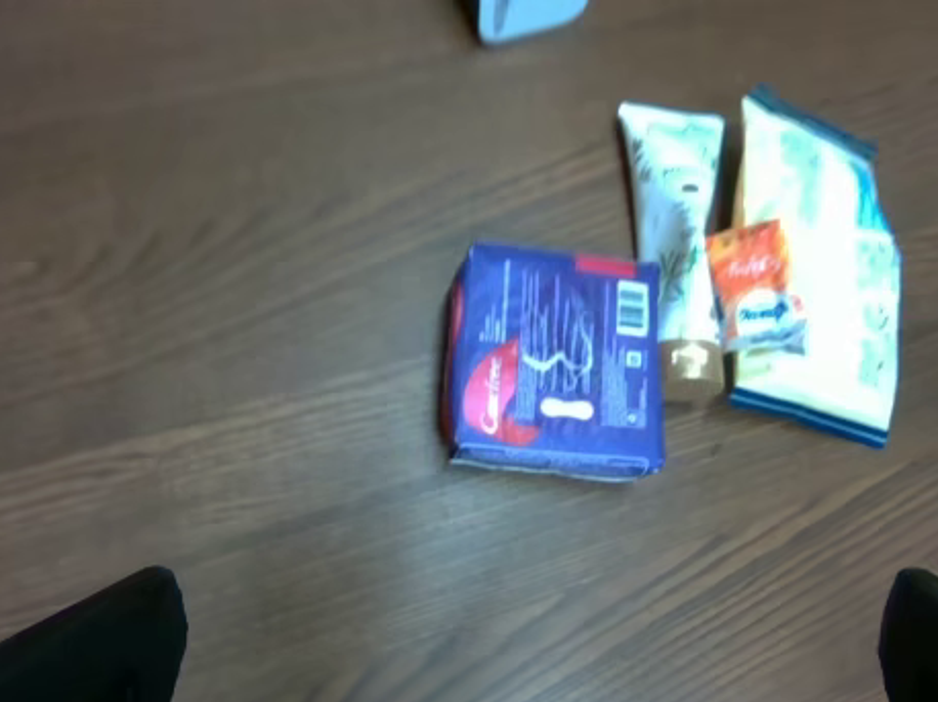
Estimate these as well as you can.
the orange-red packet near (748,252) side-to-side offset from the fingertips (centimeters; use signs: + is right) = +14
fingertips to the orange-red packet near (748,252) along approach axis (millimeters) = 325
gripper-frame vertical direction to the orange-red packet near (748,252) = down
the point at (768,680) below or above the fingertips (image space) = below
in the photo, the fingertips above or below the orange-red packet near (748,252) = below
